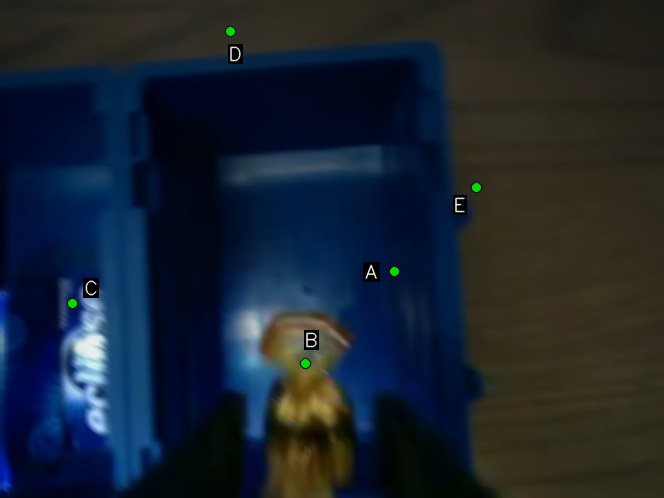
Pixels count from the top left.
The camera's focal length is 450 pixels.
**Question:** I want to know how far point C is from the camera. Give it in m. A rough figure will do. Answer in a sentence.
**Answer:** In this image, the depth of point C is roughly 0.18 m.

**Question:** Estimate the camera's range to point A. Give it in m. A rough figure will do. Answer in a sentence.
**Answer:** Seen from the camera, point A lies at a depth of 0.20 m.

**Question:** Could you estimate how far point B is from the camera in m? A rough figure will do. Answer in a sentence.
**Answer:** In this image, the depth of point B is roughly 0.09 m.

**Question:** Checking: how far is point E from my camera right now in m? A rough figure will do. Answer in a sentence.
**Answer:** Point E is at a depth of 0.22 m.

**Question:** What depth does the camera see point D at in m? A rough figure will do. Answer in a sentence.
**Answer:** Point D has a depth from the camera of 0.22 m.

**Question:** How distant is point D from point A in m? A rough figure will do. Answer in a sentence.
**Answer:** In the real scene, point A and point D are separated by 0.14 m, point to point.

